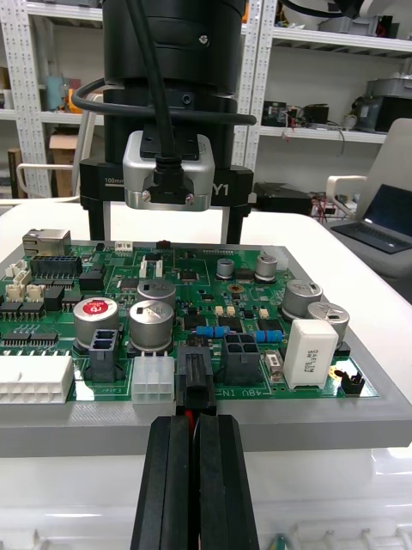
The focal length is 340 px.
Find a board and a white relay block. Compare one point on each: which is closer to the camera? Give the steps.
Board: at (203, 264), depth ≈ 22.2 cm
White relay block: at (311, 350), depth ≈ 11.5 cm
Depths: 11.5 < 22.2
Closer: white relay block
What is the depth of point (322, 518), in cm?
13.0
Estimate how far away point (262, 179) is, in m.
2.809
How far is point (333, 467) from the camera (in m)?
0.127
